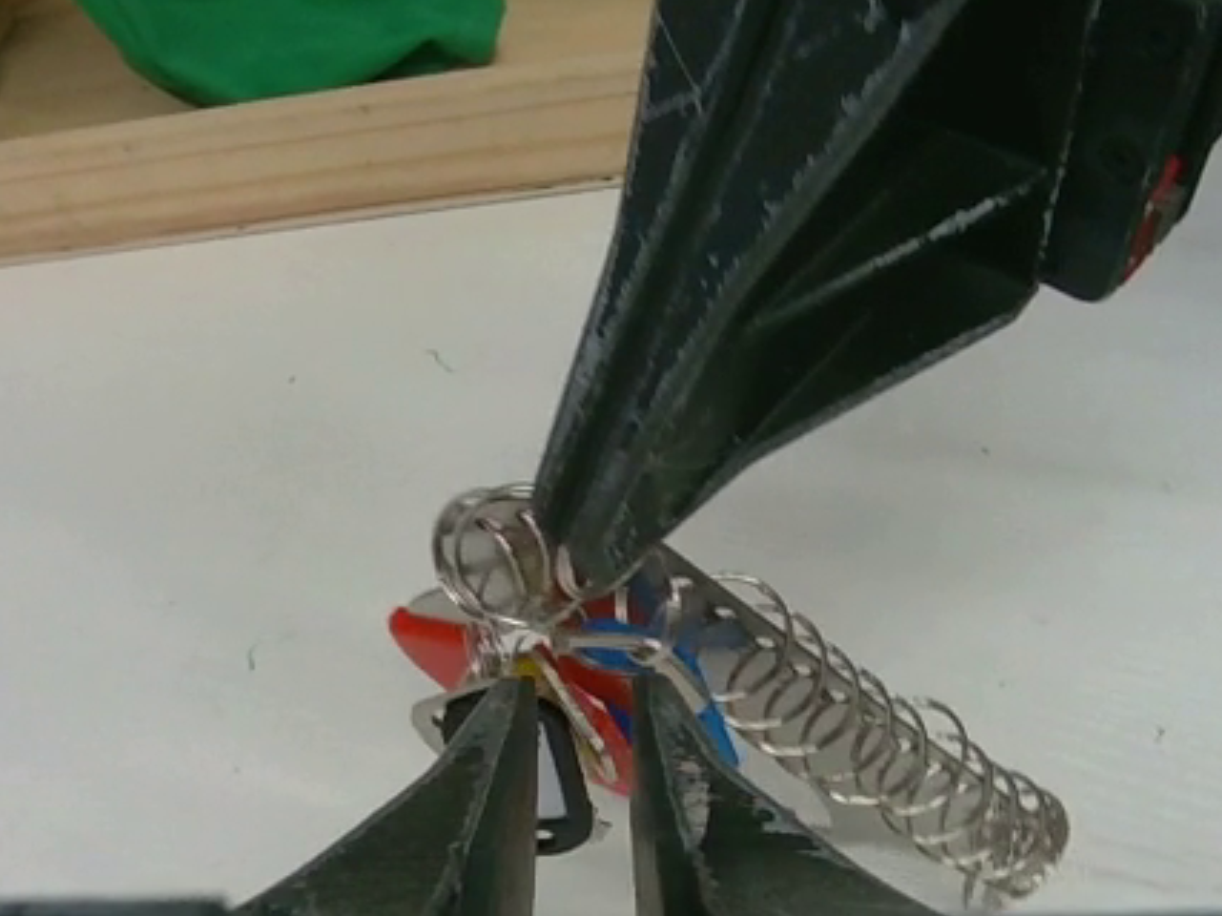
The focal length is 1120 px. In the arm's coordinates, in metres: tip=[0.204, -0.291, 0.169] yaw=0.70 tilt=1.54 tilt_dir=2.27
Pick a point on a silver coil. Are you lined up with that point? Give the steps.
Silver coil: pixel (794, 697)
Spot straight below the gripper: (603, 754)
Gap right in the image ≈ 0.029 m
Gap up in the image ≈ 0.015 m
Image right, in the arm's axes = (cos(yaw), sin(yaw)) = (cos(0.70), sin(0.70)) = (0.765, 0.644)
Image up, in the arm's axes = (-sin(yaw), cos(yaw)) = (-0.644, 0.765)
Move = gap right × image right + gap up × image up = 0.029 × (0.765, 0.644) + 0.015 × (-0.644, 0.765) = (0.013, 0.030) m
Goal = tip + move = (0.204, -0.291) + (0.013, 0.030) = (0.217, -0.261) m
Length of the move = √(0.013² + 0.030²) = 0.033 m
Lined up (within 0.02 m)? 0.033 ≥ 0.02, so no
